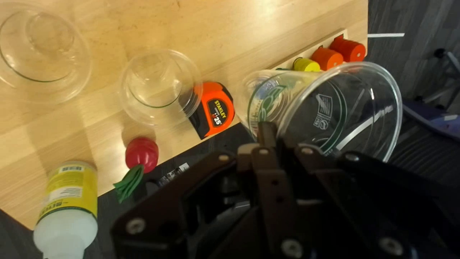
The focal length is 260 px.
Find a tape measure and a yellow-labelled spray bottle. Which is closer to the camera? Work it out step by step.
Tape measure: at (211, 119), depth ≈ 41.1 cm
Yellow-labelled spray bottle: at (66, 227), depth ≈ 31.3 cm
Depths: 31.3 < 41.1
Closer to the camera: yellow-labelled spray bottle
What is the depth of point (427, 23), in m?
1.771
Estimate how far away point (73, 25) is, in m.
0.337
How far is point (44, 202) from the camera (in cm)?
35.3
